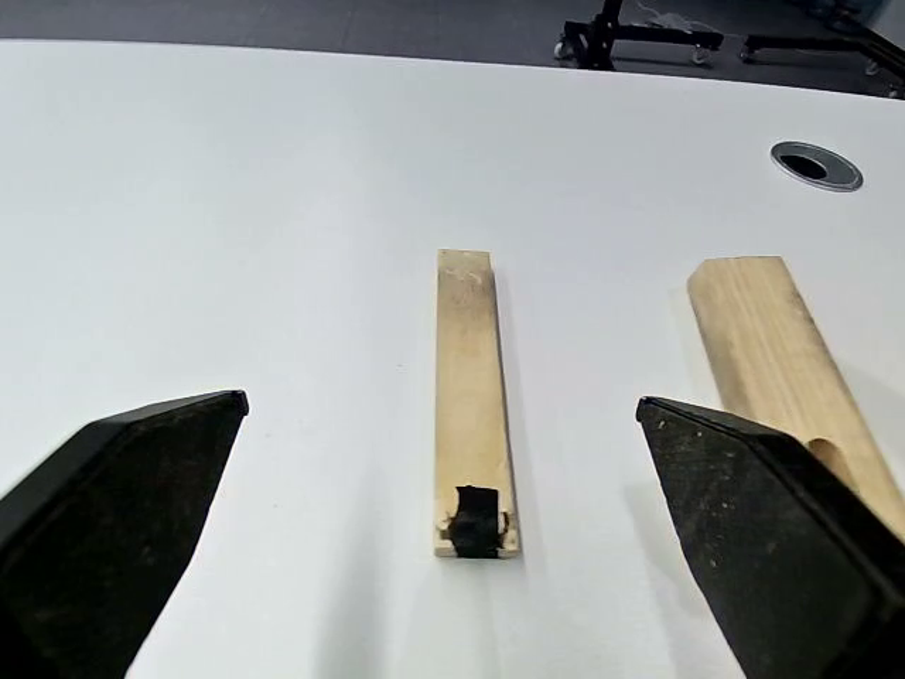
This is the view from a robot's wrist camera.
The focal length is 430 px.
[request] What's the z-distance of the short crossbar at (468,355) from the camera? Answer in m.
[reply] Somewhere near 0.168 metres.
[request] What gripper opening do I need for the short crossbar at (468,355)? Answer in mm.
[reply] Probably around 25 millimetres.
